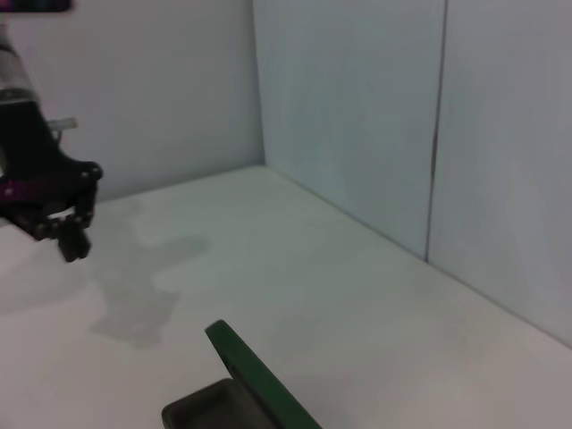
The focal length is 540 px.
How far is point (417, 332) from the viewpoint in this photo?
0.595 metres

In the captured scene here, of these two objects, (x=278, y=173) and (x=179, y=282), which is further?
(x=278, y=173)

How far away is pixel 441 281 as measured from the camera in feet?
2.245

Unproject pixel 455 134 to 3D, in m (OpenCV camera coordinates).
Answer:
(0.183, -0.091, 0.609)

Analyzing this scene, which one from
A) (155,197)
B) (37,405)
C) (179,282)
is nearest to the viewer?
(37,405)

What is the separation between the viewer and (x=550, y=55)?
0.481 m

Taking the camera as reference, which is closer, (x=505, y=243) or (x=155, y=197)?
(x=505, y=243)

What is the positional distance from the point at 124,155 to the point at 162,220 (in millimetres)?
173

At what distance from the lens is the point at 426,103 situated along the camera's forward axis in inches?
24.96

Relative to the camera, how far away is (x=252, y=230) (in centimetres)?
83.2

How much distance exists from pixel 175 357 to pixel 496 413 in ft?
1.044

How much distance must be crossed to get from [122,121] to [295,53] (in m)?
0.320

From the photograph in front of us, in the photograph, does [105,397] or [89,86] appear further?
[89,86]

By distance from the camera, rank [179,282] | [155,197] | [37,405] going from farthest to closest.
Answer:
[155,197] → [179,282] → [37,405]

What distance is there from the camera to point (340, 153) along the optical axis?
831 mm

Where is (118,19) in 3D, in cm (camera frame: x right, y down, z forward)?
(-27.4, -31.1, 86.2)

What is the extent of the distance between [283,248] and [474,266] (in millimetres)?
262

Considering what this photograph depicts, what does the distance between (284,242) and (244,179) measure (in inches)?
10.54

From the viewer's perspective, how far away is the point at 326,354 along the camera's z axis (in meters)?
0.567

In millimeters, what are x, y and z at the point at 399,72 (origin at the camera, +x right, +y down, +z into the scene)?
(130, -173, 658)

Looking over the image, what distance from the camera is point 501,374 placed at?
20.96 inches

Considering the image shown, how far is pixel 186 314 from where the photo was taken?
25.19 inches

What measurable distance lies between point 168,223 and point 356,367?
42.7cm
